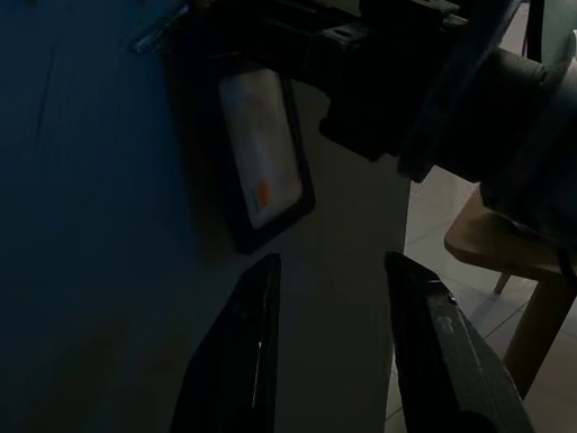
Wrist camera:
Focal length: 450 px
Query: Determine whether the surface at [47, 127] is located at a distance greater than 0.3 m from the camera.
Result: no
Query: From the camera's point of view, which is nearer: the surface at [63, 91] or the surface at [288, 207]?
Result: surface at [63, 91]
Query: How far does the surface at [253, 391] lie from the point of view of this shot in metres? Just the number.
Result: 0.070
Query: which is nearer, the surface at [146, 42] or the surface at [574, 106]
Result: surface at [574, 106]
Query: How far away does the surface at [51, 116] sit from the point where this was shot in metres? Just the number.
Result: 0.173
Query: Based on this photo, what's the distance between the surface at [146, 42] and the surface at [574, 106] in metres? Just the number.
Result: 0.162
